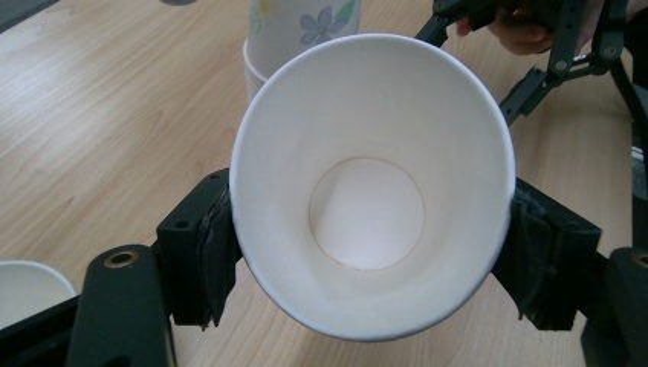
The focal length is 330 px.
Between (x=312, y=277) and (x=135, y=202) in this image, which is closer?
(x=312, y=277)

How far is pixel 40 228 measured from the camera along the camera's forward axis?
228mm

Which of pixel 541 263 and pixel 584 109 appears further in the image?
pixel 584 109

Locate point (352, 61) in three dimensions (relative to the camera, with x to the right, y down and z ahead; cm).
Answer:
(0.9, -3.4, 9.4)

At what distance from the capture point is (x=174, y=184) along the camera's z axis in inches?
10.10

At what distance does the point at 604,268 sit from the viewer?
0.068m

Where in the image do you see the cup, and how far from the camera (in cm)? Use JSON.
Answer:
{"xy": [370, 153], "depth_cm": 13.3}

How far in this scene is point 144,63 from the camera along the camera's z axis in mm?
316

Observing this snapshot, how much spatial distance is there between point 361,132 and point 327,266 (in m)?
0.049

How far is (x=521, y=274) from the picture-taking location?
0.078m

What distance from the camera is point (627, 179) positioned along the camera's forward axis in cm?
31.4

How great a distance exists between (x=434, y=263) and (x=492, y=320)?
179 mm

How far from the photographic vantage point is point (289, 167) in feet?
0.367

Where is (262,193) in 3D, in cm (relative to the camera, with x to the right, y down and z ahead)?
(-1.8, 0.3, 9.7)

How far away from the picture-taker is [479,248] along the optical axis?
3.30 inches

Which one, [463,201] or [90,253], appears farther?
[90,253]

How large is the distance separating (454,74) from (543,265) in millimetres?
51

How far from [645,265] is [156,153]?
287mm
